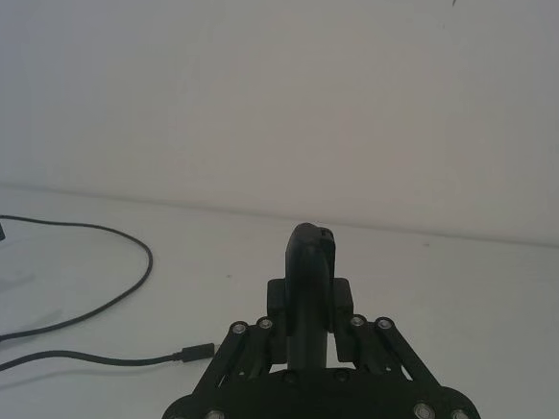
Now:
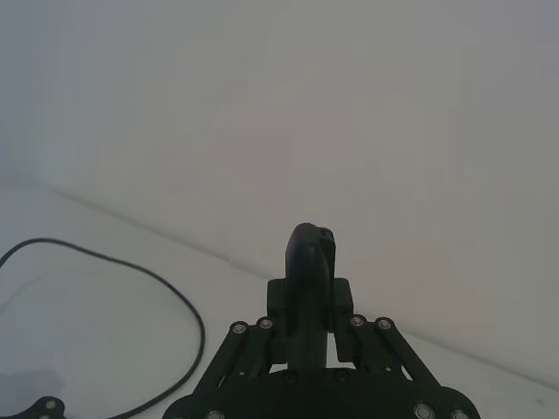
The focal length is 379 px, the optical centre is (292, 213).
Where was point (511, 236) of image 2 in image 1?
[386, 122]
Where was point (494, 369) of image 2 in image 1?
[397, 233]
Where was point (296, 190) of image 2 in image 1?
[209, 124]
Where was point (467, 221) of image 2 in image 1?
[350, 117]
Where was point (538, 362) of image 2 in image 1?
[430, 220]
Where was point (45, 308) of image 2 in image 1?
[11, 263]
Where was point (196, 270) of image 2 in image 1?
[141, 213]
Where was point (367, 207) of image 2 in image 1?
[270, 124]
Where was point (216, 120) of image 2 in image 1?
[124, 76]
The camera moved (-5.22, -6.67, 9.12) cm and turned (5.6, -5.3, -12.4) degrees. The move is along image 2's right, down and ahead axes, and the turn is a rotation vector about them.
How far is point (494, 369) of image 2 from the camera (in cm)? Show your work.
In image 1: (397, 233)
Lens distortion: small
With the camera's turn undone = (397, 233) rotated by (-5.6, 5.3, 12.4) degrees = (426, 298)
Disparity in y = 298 − 369 = -71 px
Pixels from centre = 298 − 213 = 85 px
Depth = (focal length × move down − pixels from centre × move ahead) ÷ disparity = (379 × (-6.67) − 85 × 9.12) ÷ (-71) = (-2527.93 − 775.2) ÷ (-71) = -3303.13 ÷ (-71) = 46.5 cm
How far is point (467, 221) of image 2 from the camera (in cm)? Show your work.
In image 1: (350, 117)
Lens distortion: small
With the camera's turn undone = (350, 117) rotated by (-5.6, 5.3, 12.4) degrees = (400, 172)
Disparity in x = 400 − 467 = -67 px
Pixels from centre = 400 − 292 = 108 px
Depth = (focal length × move right − pixels from centre × move ahead) ÷ disparity = (379 × (-5.22) − 108 × 9.12) ÷ (-67) = (-1978.38 − 984.96) ÷ (-67) = -2963.34 ÷ (-67) = 44.2 cm
